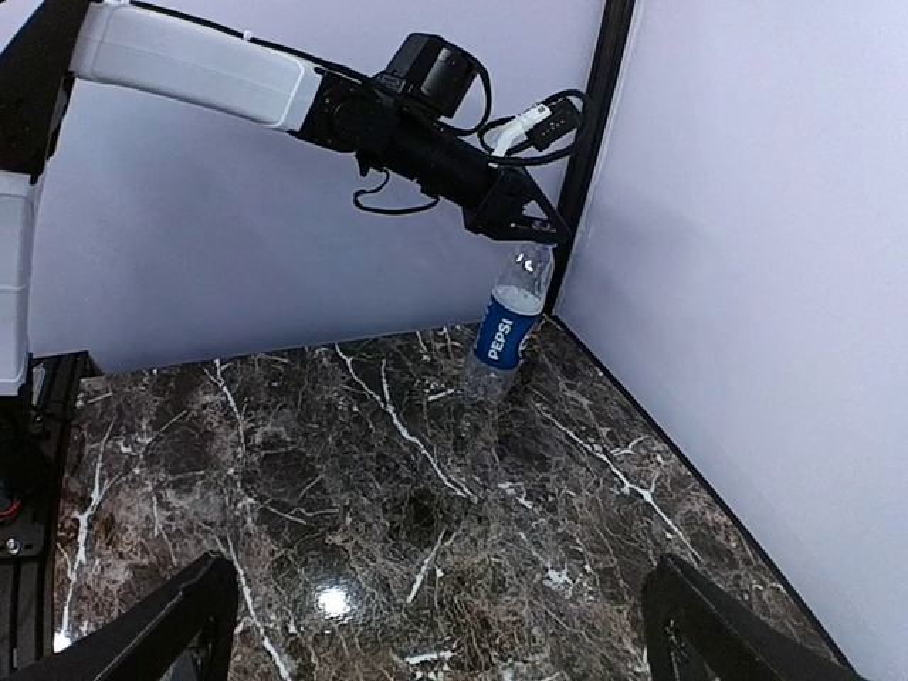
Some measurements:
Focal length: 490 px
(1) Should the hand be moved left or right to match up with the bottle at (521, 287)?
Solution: right
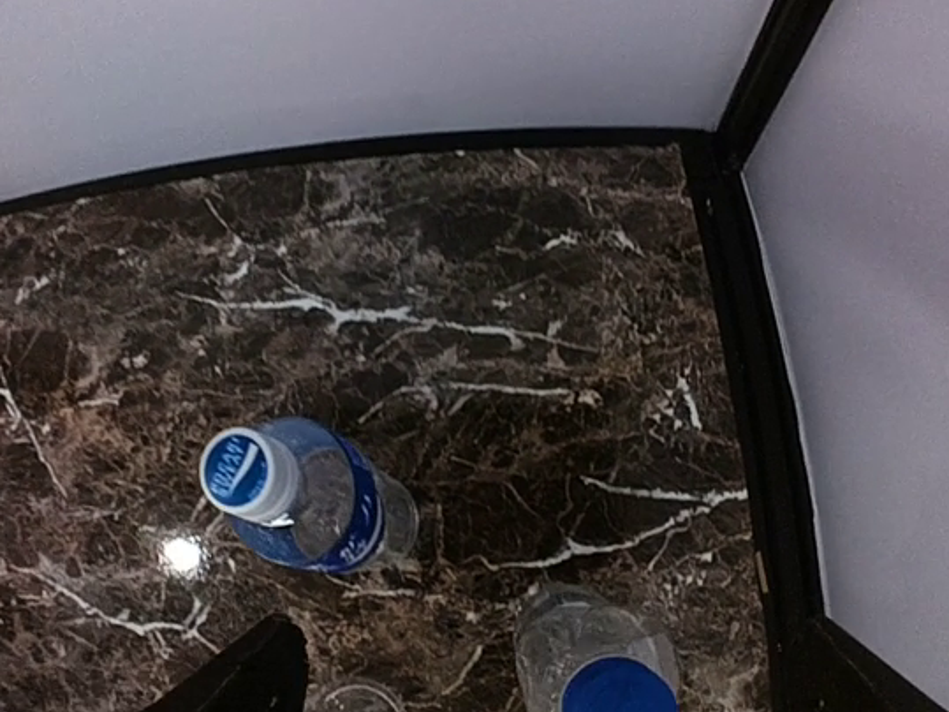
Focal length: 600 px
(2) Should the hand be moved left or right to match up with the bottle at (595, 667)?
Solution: right
